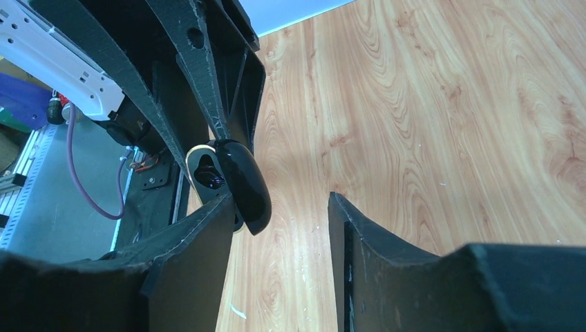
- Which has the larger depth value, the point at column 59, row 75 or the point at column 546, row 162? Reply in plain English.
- It's the point at column 59, row 75.
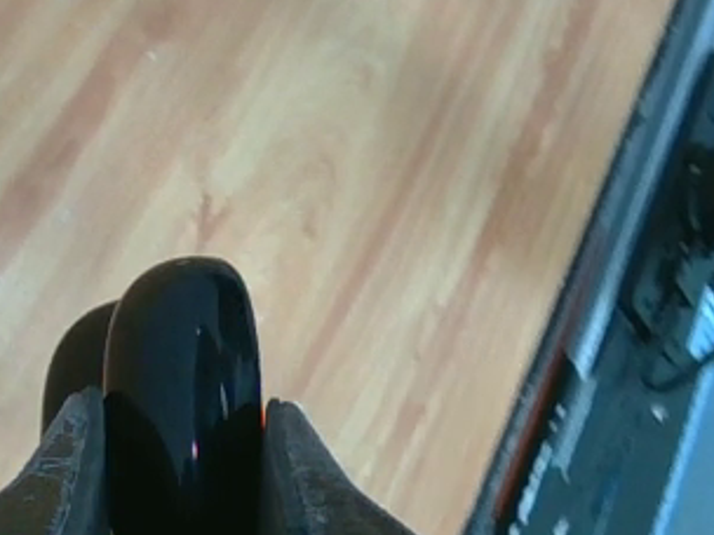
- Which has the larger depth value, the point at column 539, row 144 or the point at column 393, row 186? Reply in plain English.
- It's the point at column 539, row 144.
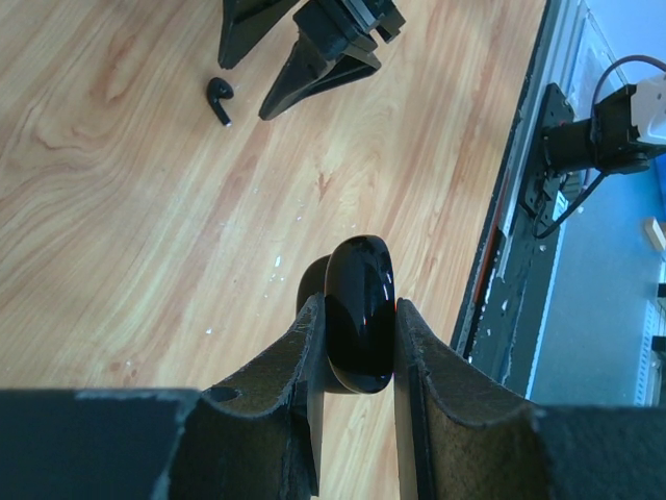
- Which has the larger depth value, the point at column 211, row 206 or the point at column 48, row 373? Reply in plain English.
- It's the point at column 211, row 206.
